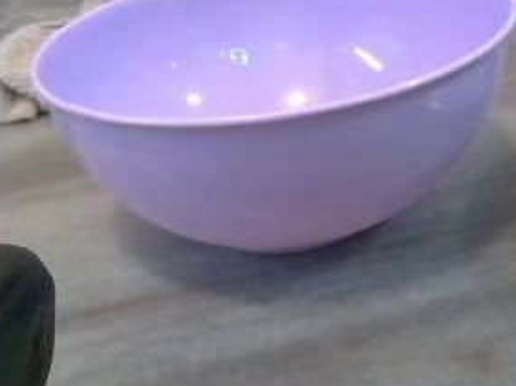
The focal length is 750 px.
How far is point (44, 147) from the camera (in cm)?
32.3
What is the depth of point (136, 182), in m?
0.192
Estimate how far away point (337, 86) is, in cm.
26.6
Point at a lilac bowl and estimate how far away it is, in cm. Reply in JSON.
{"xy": [279, 96], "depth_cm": 27.3}
